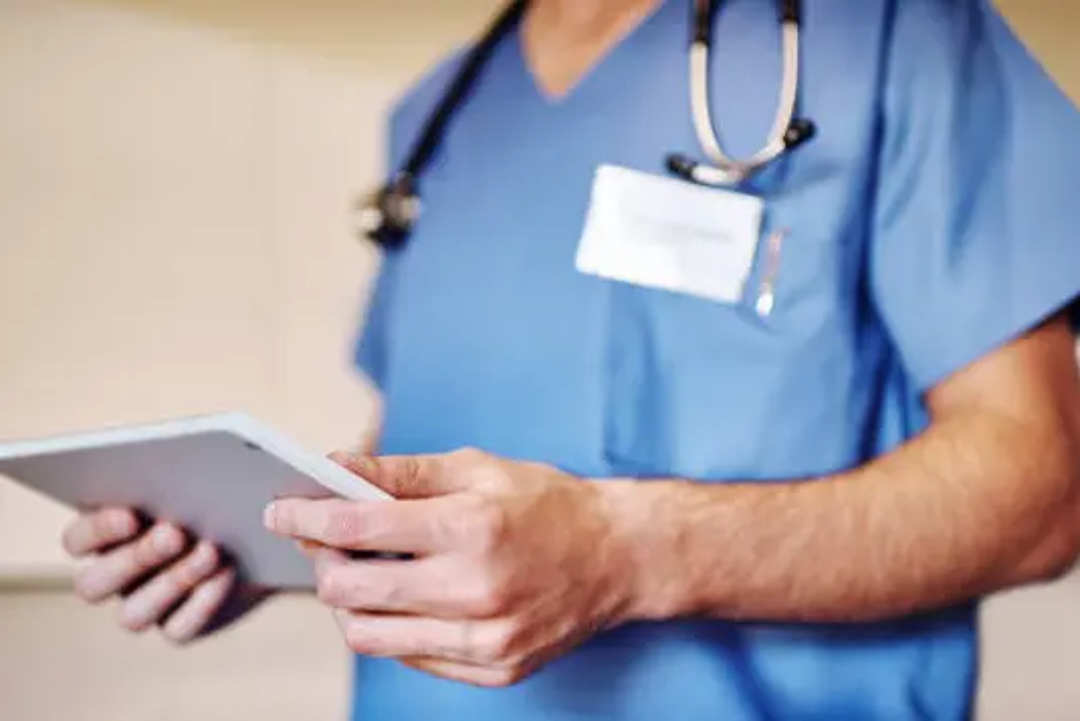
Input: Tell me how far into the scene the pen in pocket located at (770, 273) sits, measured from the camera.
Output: Looks like 84.6 centimeters.
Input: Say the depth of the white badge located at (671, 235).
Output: Approximately 86.8 centimeters.
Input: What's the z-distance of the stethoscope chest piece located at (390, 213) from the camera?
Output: Roughly 98.1 centimeters.
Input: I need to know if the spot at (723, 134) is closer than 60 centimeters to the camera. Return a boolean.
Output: False
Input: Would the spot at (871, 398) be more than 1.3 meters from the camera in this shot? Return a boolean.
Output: False
